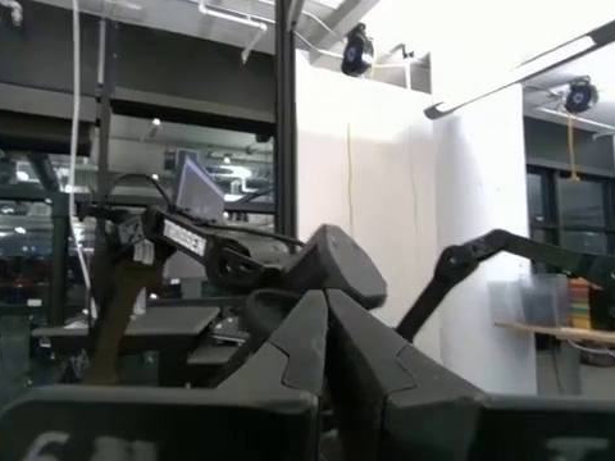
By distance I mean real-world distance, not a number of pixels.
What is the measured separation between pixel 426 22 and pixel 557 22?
98.6cm

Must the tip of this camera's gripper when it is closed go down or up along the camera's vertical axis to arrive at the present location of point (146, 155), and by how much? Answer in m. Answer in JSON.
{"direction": "up", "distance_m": 0.630}

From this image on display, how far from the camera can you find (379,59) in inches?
146.34

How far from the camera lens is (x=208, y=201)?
1427 millimetres

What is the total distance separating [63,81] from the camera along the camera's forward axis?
2.87 metres

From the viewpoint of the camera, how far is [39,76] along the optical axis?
2796 millimetres

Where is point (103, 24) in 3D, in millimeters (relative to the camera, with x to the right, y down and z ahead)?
(-1607, -1616, 3153)

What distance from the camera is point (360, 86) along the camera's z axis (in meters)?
3.56

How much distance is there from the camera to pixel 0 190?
2869mm

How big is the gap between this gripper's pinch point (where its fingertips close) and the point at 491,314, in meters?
3.36

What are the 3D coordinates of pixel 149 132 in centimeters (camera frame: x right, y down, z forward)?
(-129.4, -79.9, 330.9)

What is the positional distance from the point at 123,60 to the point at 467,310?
3.30 meters

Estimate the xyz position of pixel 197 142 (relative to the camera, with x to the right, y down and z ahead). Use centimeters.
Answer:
(-93.7, -74.7, 348.5)

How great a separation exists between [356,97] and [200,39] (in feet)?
4.66

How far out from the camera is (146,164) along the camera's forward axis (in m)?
3.30

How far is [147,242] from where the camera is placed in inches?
22.25

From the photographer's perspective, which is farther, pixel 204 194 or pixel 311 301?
pixel 204 194

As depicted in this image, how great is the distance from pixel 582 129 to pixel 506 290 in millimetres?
2999

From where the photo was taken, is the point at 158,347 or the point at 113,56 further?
the point at 113,56

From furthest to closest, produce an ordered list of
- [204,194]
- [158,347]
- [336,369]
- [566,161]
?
[566,161] → [204,194] → [158,347] → [336,369]

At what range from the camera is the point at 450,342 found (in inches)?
131.37

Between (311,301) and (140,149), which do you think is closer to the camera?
(311,301)

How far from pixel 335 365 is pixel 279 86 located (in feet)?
2.71

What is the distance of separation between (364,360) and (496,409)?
34mm

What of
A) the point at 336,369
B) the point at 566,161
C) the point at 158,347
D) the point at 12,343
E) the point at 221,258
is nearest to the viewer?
the point at 336,369

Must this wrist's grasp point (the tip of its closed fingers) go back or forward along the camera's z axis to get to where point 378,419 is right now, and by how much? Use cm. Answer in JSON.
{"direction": "back", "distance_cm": 4.9}

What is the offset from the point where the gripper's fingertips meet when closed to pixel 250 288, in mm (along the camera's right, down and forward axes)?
(-60, 37, 297)
